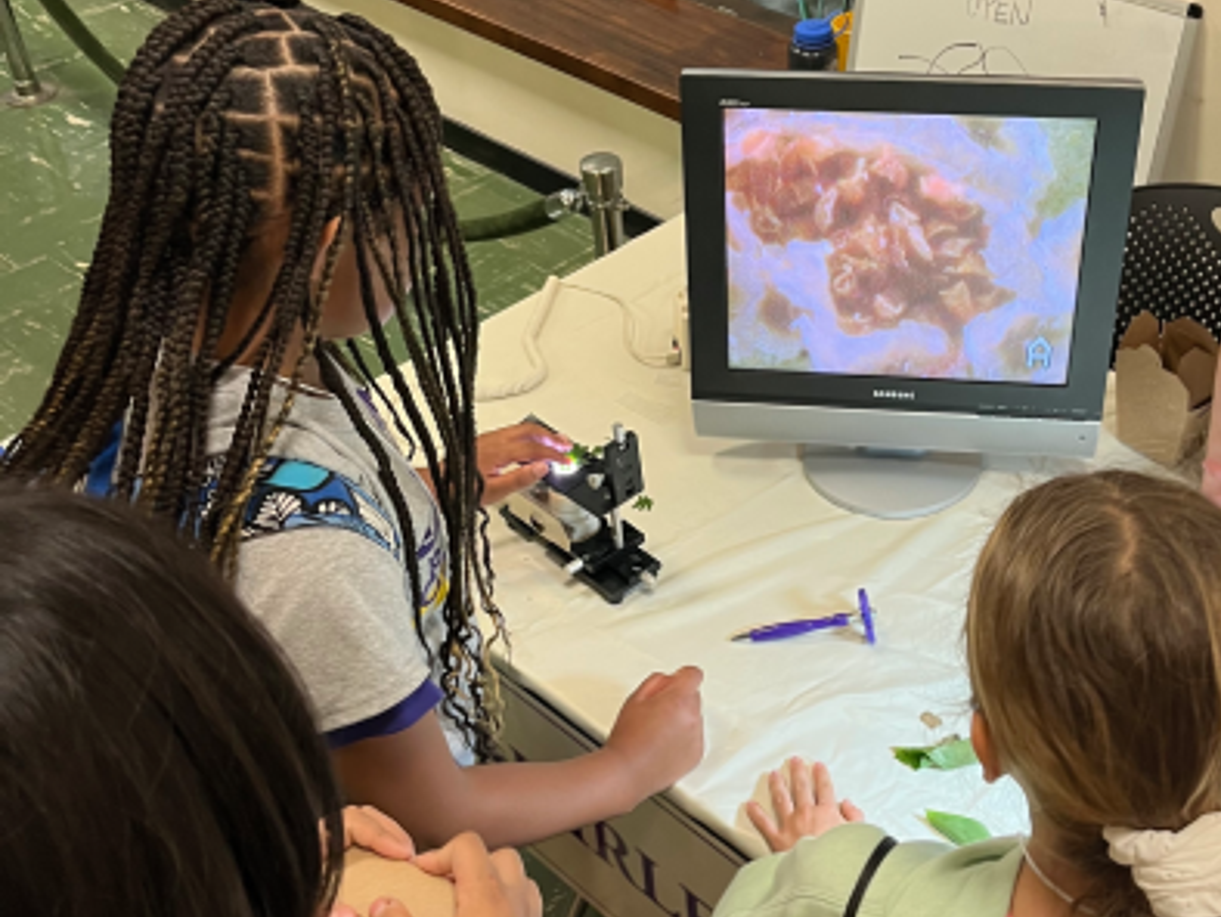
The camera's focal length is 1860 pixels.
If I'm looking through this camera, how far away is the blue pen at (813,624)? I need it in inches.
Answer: Maybe 58.5 in.
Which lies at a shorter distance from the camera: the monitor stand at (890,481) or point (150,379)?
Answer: Point (150,379), by the look of it.
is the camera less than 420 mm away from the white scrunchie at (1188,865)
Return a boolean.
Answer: false
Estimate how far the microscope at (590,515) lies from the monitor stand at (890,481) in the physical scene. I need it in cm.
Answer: Around 27.1 cm, point to point.
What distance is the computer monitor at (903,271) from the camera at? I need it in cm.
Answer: I'd say 150.8 cm.
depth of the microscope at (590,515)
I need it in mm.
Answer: Its depth is about 1525 mm.
